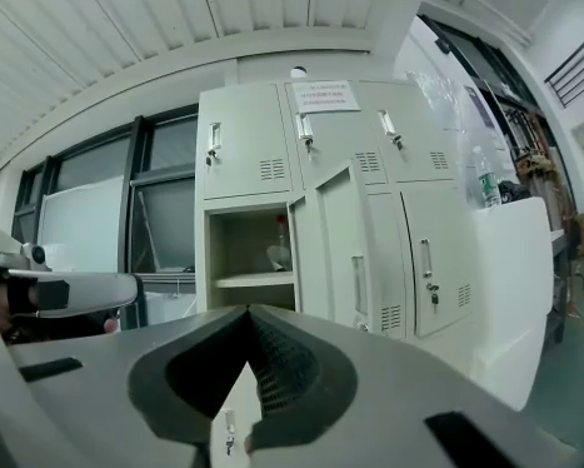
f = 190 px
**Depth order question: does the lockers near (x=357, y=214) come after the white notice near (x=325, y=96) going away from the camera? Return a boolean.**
false

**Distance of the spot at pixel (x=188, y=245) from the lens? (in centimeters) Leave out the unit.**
128.8

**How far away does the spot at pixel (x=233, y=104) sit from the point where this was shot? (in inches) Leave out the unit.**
21.3

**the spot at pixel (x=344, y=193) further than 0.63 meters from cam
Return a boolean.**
false

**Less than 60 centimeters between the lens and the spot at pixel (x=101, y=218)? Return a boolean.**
false

